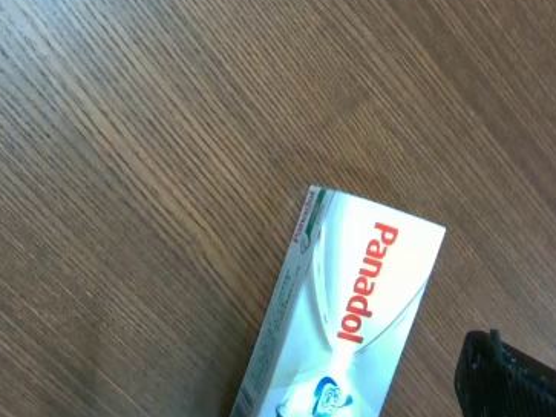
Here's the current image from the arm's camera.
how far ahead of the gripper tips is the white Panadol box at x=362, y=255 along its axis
Approx. 0.087 meters
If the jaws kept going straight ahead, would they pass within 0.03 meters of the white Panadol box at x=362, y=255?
No
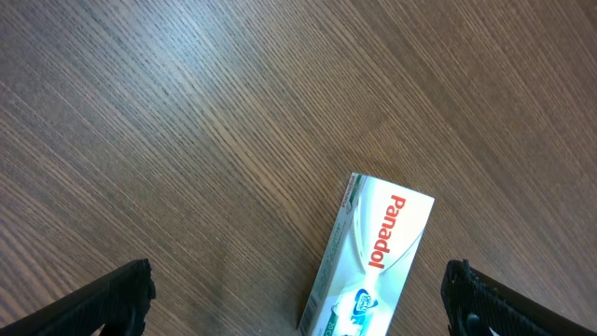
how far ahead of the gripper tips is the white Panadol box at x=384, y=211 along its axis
Approx. 0.088 meters
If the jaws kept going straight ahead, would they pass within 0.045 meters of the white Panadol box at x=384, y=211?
No
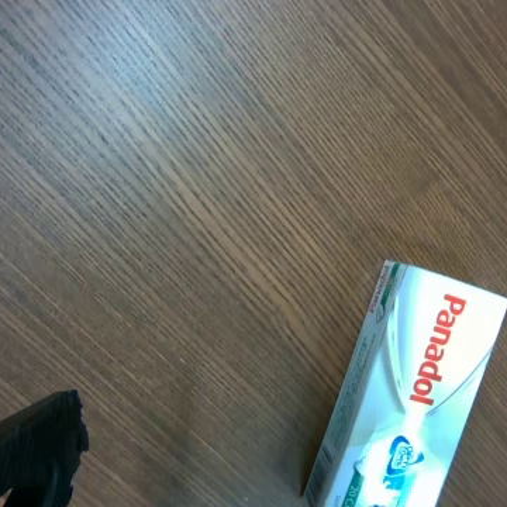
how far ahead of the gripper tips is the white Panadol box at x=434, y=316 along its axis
Approx. 0.089 meters
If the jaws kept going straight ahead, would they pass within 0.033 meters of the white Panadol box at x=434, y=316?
No
